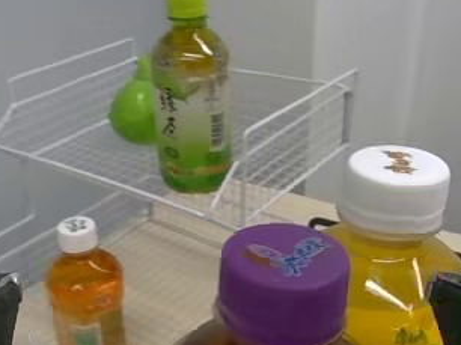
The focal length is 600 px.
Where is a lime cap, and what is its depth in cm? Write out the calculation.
Pixel: (184, 3)
Edges: (167, 4), (205, 4)
Apparent span = 205 - 167 = 38 px
True span ≈ 2.7 cm
Depth = focal length × true span / apparent span = 600 × 2.7 / 38 = 42.6 cm
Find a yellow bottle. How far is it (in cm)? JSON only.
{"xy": [392, 199], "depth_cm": 17.2}
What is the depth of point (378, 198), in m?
0.173
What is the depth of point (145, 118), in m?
0.550
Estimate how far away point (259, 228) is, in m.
0.148
